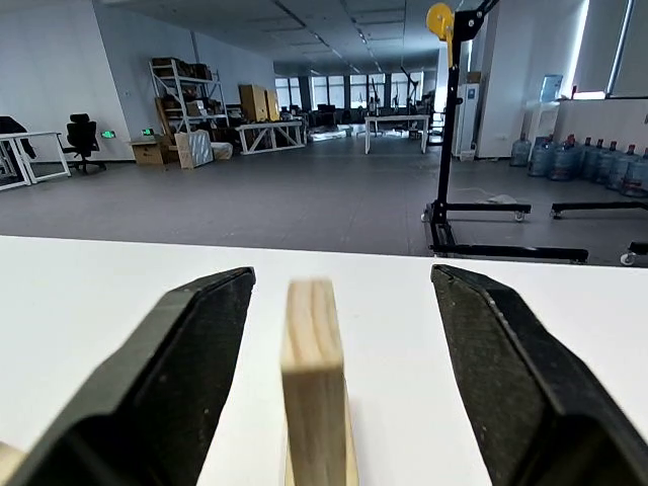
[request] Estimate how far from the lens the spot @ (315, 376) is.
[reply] roughly 8.4 centimetres
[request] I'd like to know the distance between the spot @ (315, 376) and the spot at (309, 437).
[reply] roughly 2.4 centimetres
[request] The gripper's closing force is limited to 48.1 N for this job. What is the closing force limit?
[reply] The closing force is limited to 48.1 N.
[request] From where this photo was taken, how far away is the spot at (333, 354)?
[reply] roughly 8.6 centimetres
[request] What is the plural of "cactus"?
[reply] The plural of "cactus" is "cacti" or "cactuses".
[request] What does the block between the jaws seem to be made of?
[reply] Wood
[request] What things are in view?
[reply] Gripper jaws, a block, tables, shelves, boxes, a chair, water bottles and a wheeled stand
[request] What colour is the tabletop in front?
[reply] White
